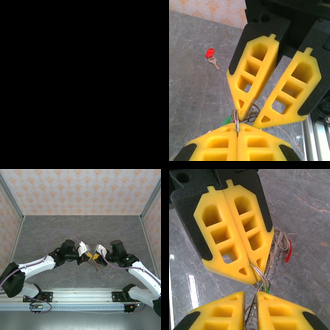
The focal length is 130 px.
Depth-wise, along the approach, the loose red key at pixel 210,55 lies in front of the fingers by 331 mm.
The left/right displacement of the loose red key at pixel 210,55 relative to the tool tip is 84 mm to the left.
